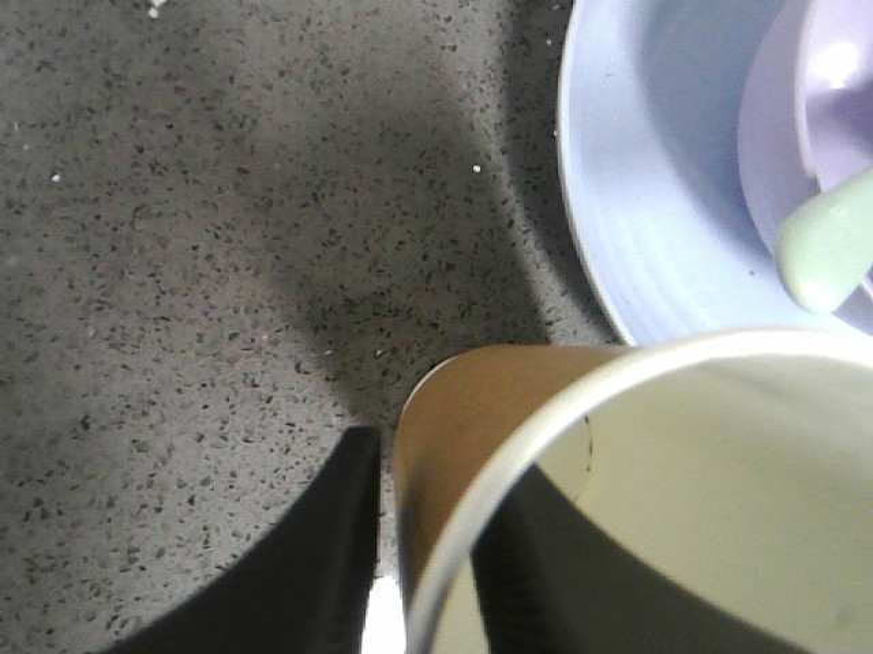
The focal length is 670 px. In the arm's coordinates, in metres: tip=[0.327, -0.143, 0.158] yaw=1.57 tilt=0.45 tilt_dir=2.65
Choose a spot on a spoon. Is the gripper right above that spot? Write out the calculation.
Spoon: pixel (825, 239)
Spot straight below the gripper: (424, 465)
Offset right in the image ≈ 0.088 m
Offset up in the image ≈ 0.044 m
Image right, in the arm's axes = (cos(yaw), sin(yaw)) = (cos(1.57), sin(1.57)) = (0.001, 1.000)
Image up, in the arm's axes = (-sin(yaw), cos(yaw)) = (-1.000, 0.001)
Move = offset right × image right + offset up × image up = 0.088 × (0.001, 1.000) + 0.044 × (-1.000, 0.001) = (-0.044, 0.088) m
New position = tip + move = (0.327, -0.143) + (-0.044, 0.088) = (0.283, -0.055) m
Length of the move = √((-0.044)² + 0.088²) = 0.098 m
Lined up (within 0.02 m)? 0.098 ≥ 0.02, so no
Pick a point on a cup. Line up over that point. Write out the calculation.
Cup: pixel (716, 453)
Spot straight below the gripper: (424, 465)
Offset right in the image ≈ 0.059 m
Offset up in the image ≈ 0.000 m
Image right, in the arm's axes = (cos(yaw), sin(yaw)) = (cos(1.57), sin(1.57)) = (0.001, 1.000)
Image up, in the arm's axes = (-sin(yaw), cos(yaw)) = (-1.000, 0.001)
Move = offset right × image right + offset up × image up = 0.059 × (0.001, 1.000) + 0.000 × (-1.000, 0.001) = (0.000, 0.059) m
New position = tip + move = (0.327, -0.143) + (0.000, 0.059) = (0.327, -0.084) m
Length of the move = √(0.000² + 0.059²) = 0.059 m
Already lined up (within 0.02 m)? 0.059 ≥ 0.02, so no
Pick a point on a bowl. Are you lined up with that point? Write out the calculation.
Bowl: pixel (805, 130)
Spot straight below the gripper: (424, 465)
Offset right in the image ≈ 0.104 m
Offset up in the image ≈ 0.075 m
Image right, in the arm's axes = (cos(yaw), sin(yaw)) = (cos(1.57), sin(1.57)) = (0.001, 1.000)
Image up, in the arm's axes = (-sin(yaw), cos(yaw)) = (-1.000, 0.001)
Move = offset right × image right + offset up × image up = 0.104 × (0.001, 1.000) + 0.075 × (-1.000, 0.001) = (-0.075, 0.104) m
New position = tip + move = (0.327, -0.143) + (-0.075, 0.104) = (0.252, -0.039) m
Length of the move = √((-0.075)² + 0.104²) = 0.128 m
Lined up (within 0.02 m)? 0.128 ≥ 0.02, so no
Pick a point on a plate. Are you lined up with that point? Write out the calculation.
Plate: pixel (677, 262)
Spot straight below the gripper: (424, 465)
Offset right in the image ≈ 0.093 m
Offset up in the image ≈ 0.043 m
Image right, in the arm's axes = (cos(yaw), sin(yaw)) = (cos(1.57), sin(1.57)) = (0.001, 1.000)
Image up, in the arm's axes = (-sin(yaw), cos(yaw)) = (-1.000, 0.001)
Move = offset right × image right + offset up × image up = 0.093 × (0.001, 1.000) + 0.043 × (-1.000, 0.001) = (-0.043, 0.093) m
New position = tip + move = (0.327, -0.143) + (-0.043, 0.093) = (0.284, -0.050) m
Length of the move = √((-0.043)² + 0.093²) = 0.102 m
Lined up (within 0.02 m)? 0.102 ≥ 0.02, so no
